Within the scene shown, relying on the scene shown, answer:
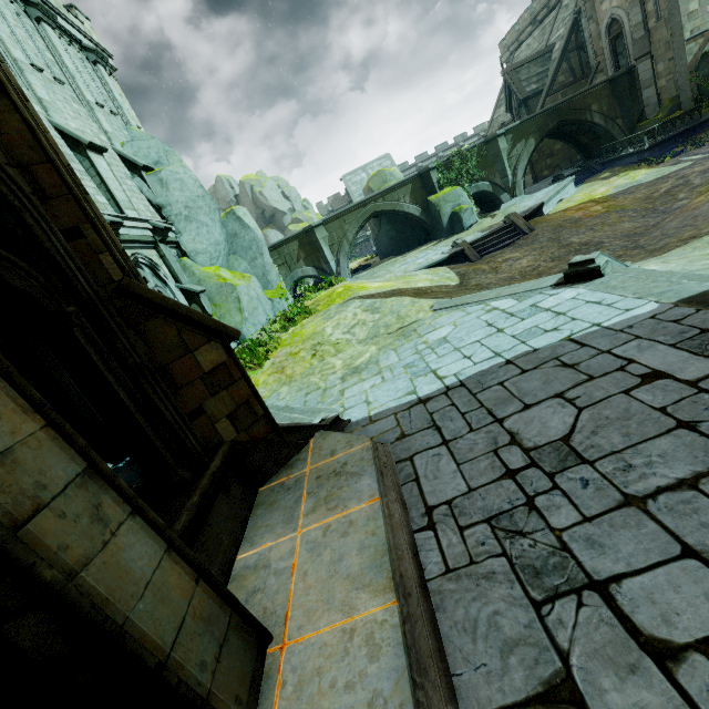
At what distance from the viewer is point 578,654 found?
215 cm

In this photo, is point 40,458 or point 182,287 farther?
point 182,287

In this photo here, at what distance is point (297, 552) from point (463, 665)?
1742 mm

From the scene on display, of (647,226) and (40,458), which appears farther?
(647,226)

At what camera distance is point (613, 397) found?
155 inches

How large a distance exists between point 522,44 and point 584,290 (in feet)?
163

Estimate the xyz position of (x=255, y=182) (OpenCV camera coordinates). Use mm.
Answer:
(-15610, -27121, 55812)

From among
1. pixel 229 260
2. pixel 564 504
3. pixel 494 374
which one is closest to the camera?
pixel 564 504

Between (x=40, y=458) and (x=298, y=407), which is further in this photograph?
(x=298, y=407)

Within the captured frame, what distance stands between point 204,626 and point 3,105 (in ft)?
16.6

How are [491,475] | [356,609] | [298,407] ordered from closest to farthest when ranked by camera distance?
1. [356,609]
2. [491,475]
3. [298,407]

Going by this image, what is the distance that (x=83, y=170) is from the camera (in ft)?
36.7

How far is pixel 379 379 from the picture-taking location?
733 centimetres

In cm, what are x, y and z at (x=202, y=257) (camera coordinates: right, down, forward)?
(-659, -419, 1534)

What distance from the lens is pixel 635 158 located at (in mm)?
23391

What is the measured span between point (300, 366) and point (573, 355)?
7.27 meters

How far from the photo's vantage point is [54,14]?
13.2 metres

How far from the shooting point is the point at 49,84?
11.9 meters

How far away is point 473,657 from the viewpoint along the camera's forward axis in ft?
7.75

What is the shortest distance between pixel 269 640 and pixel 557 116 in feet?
108

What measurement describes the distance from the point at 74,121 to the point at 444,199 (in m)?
20.8

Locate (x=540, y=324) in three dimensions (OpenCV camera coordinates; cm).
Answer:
(335, -55, 639)

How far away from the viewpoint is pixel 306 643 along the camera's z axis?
2639 mm
